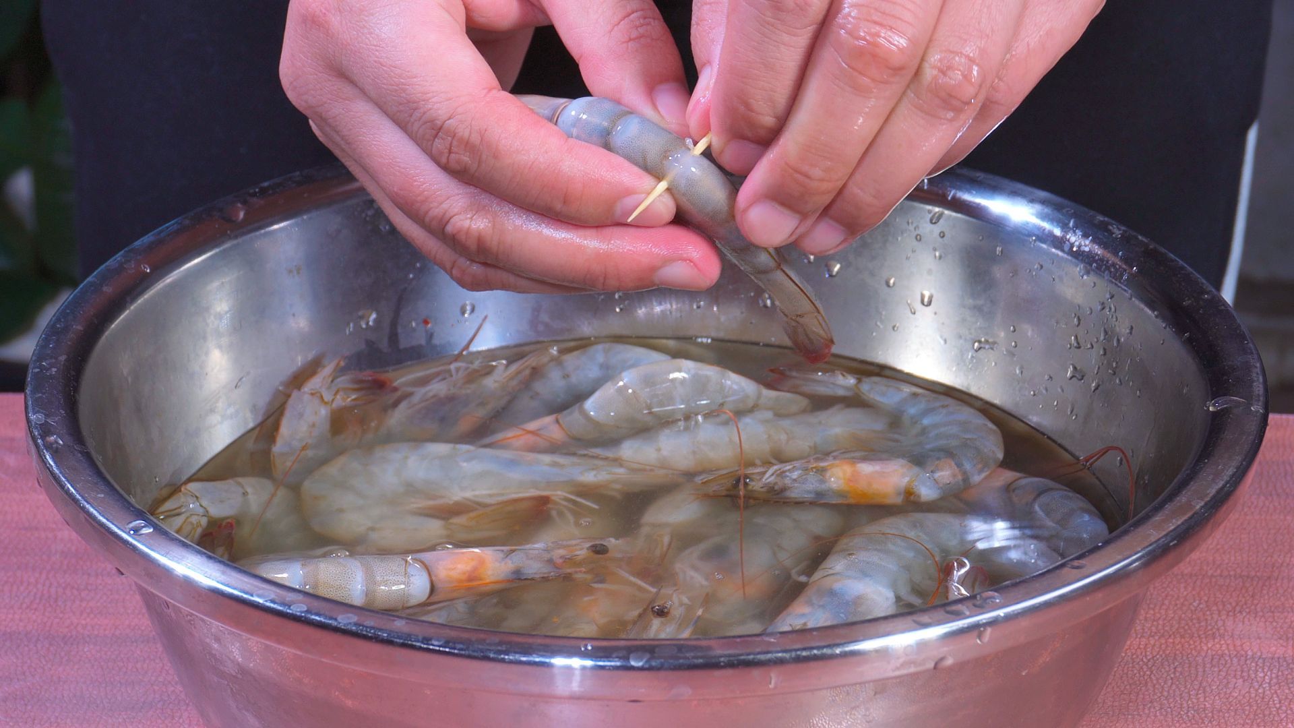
Q: Width across the shrimp in water near (448, 490), please.
A: Roughly 0.024 m
Q: What's the depth of the shrimp held in hand near (695, 202) in this frame?
A: Roughly 0.408 m
Q: what depth is the wooden toothpick near (665, 183) at
A: Roughly 0.404 m
